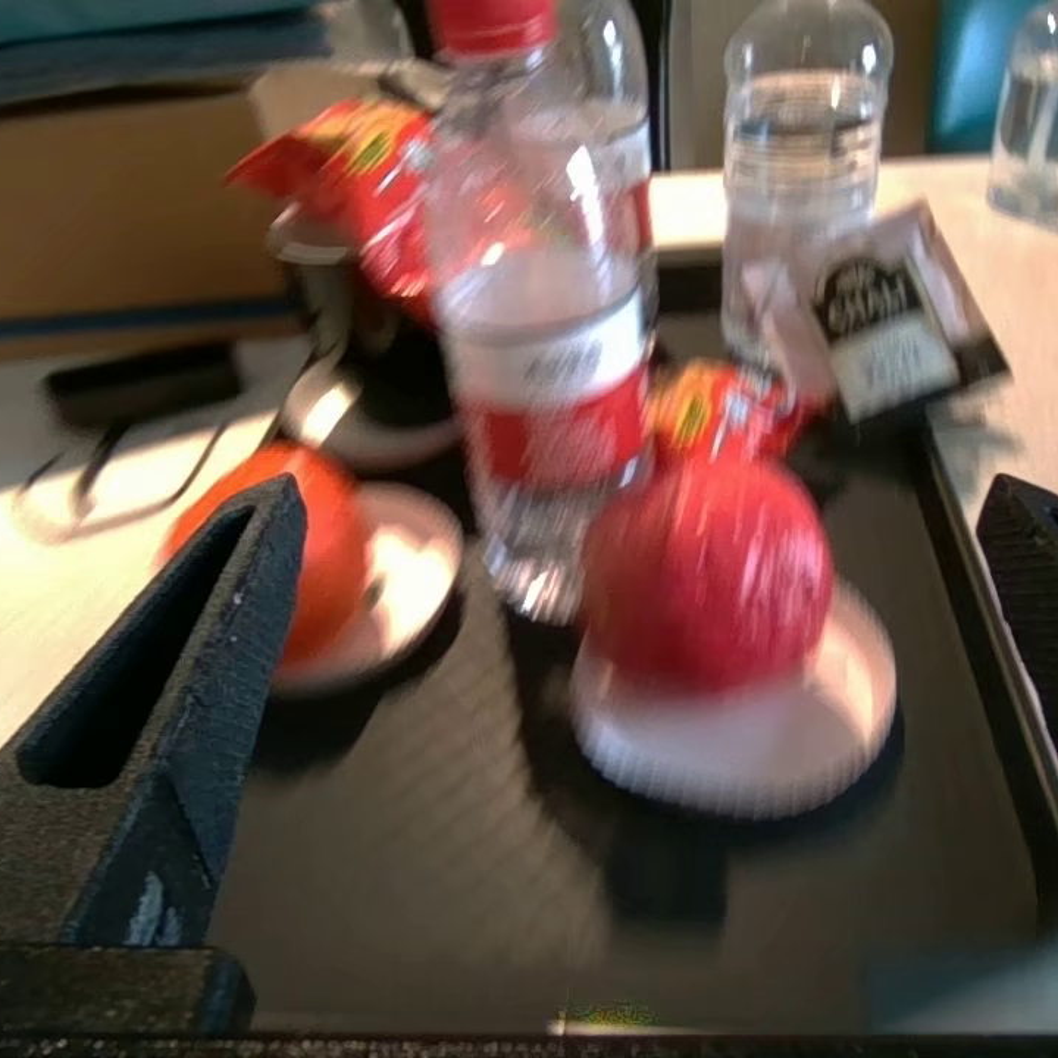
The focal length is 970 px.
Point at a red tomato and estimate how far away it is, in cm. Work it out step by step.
Position in the image: (706, 541)
Edges: (585, 577), (832, 577)
Apparent size = 832 - 585 = 247 px
Real size ~ 7.6 cm
Depth = focal length * real size / apparent size = 970 * 7.6 / 247 = 29.8 cm
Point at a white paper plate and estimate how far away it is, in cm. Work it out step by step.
Position in the image: (751, 754)
Edges: (589, 757), (895, 678)
Apparent size = sqrt((895 - 589)**2 + (757 - 678)**2) = 316 px
Real size ~ 10.9 cm
Depth = focal length * real size / apparent size = 970 * 10.9 / 316 = 33.5 cm
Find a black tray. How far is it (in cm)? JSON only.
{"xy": [465, 894], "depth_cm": 29.6}
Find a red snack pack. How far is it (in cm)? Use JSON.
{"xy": [334, 166], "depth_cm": 44.2}
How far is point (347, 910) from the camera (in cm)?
29.4
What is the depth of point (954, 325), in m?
0.44
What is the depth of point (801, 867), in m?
0.30
